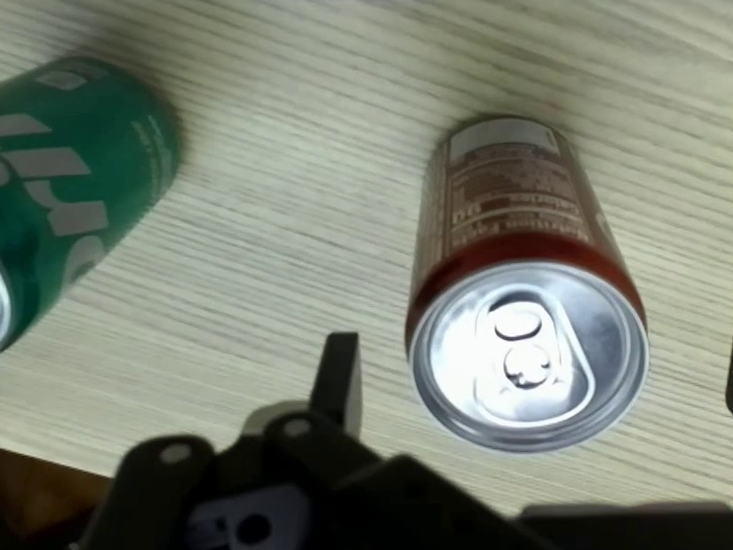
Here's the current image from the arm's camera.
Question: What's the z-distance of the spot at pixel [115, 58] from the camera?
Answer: 237 mm.

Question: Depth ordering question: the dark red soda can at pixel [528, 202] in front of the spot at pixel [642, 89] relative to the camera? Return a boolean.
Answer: True

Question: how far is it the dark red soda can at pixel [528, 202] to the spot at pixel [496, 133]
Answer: 53 mm.

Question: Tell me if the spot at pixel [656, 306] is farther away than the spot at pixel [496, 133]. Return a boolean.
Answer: True

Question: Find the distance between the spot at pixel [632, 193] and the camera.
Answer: 238 mm.

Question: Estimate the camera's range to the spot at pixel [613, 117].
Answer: 226 mm.

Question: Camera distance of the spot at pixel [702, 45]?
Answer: 211 mm.

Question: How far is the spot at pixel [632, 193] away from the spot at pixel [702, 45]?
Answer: 53 mm.

